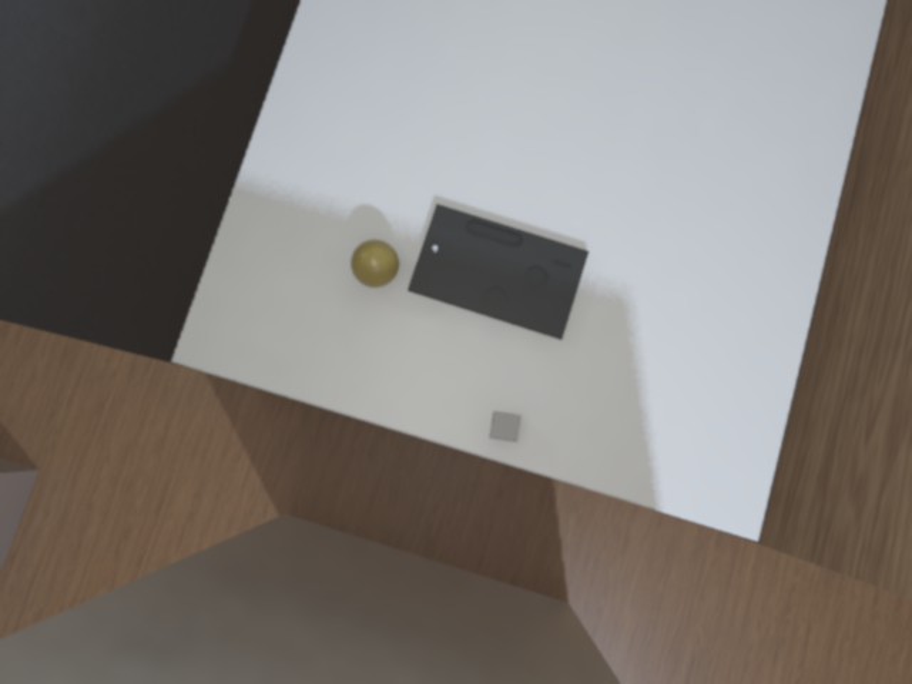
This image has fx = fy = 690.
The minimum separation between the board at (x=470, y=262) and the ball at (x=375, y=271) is 0.02 m.
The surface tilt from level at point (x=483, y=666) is 90°.
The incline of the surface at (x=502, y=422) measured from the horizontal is 0°.
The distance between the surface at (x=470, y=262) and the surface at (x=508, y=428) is 0.20 m.
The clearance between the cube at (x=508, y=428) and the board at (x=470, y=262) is 0.10 m.
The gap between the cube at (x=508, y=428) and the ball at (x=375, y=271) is 0.19 m.
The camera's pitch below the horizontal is 82°.
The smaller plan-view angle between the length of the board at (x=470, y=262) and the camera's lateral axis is 18°.
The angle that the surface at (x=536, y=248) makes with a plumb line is 90°.
